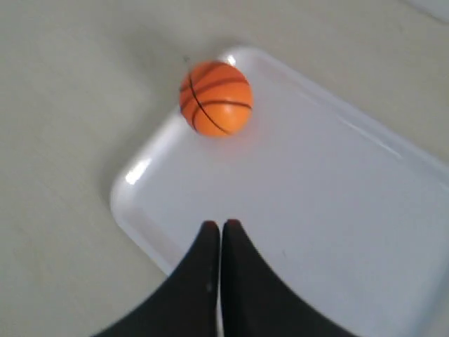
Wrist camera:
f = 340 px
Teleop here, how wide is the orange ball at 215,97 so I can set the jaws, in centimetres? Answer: 5.6
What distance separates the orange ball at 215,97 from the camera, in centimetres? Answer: 25.1
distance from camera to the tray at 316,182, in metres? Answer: 0.279
